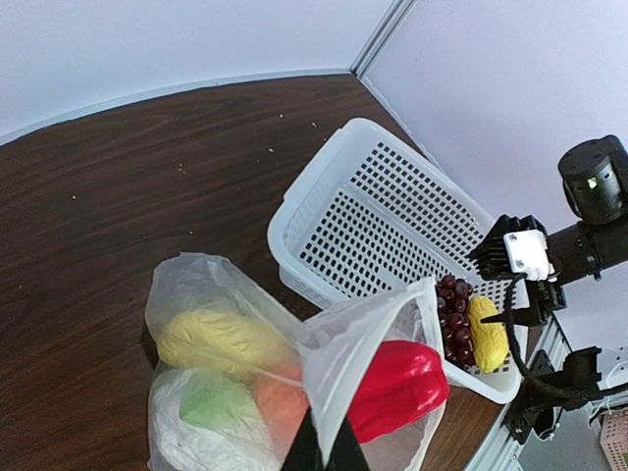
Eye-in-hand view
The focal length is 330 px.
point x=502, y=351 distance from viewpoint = 35.3 centimeters.
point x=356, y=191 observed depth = 48.2 centimeters.
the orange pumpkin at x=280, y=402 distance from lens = 20.8 centimeters.
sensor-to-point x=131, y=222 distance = 33.2 centimeters.
